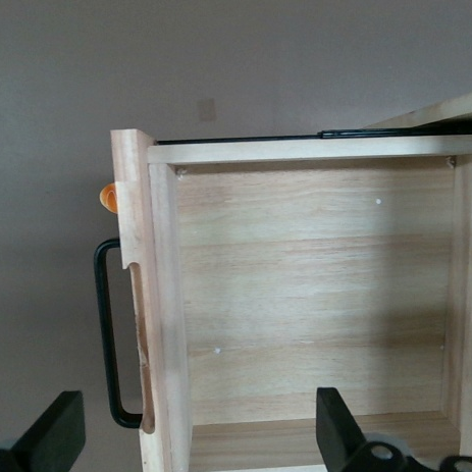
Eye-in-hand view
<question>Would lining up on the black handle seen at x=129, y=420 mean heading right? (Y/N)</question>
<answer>N</answer>
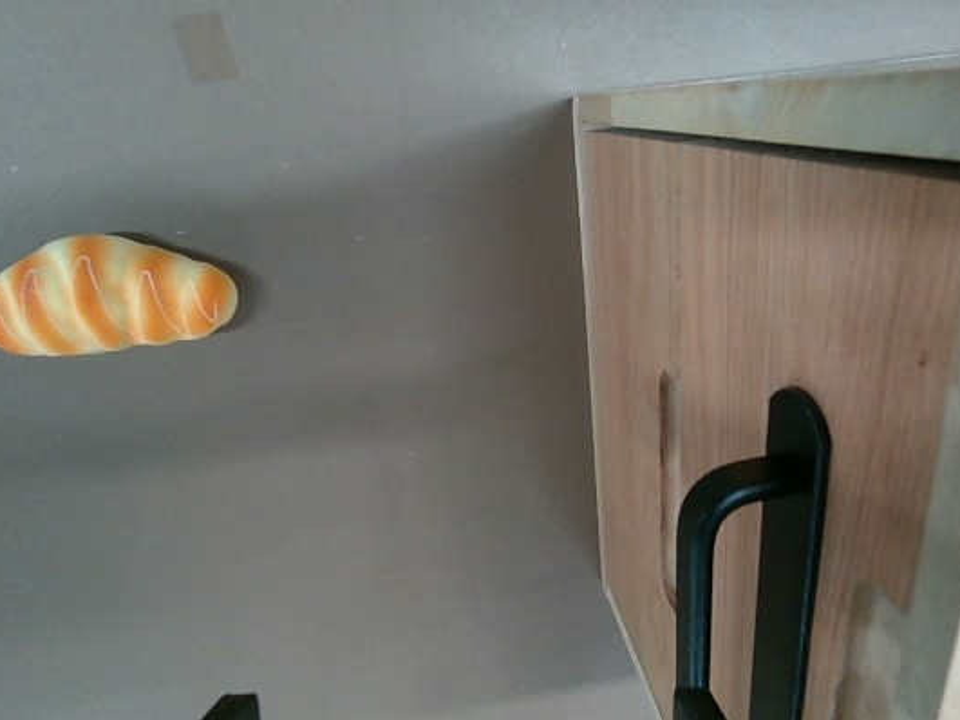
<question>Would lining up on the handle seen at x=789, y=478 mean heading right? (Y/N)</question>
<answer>Y</answer>
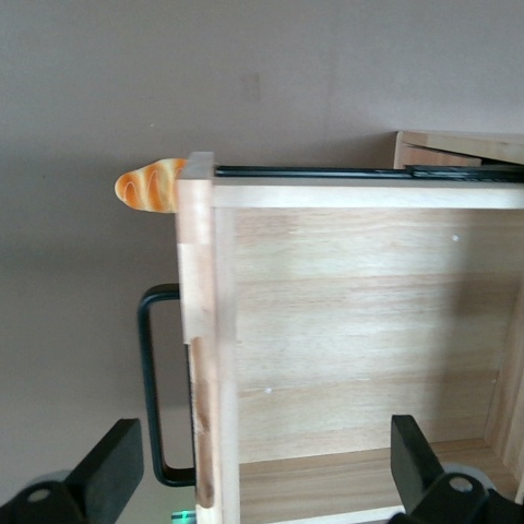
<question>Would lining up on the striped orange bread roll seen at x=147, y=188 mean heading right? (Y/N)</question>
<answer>N</answer>
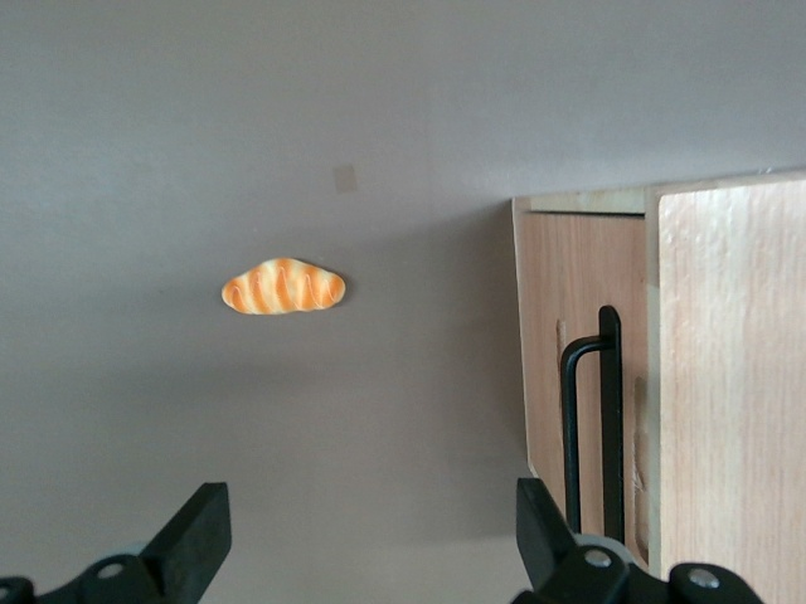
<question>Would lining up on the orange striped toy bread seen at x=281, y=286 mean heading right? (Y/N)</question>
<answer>N</answer>
